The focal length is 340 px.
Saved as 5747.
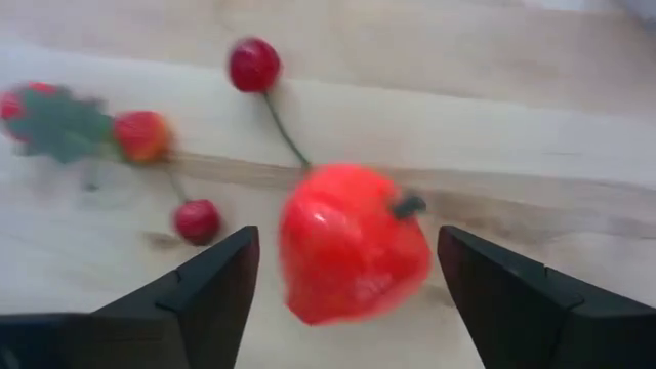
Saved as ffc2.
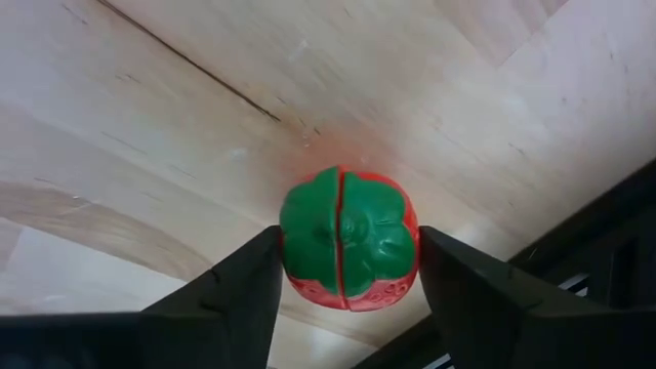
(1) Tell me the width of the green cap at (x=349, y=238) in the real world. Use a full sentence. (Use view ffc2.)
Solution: From the image, the width of the green cap at (x=349, y=238) is estimated at 3.5 cm.
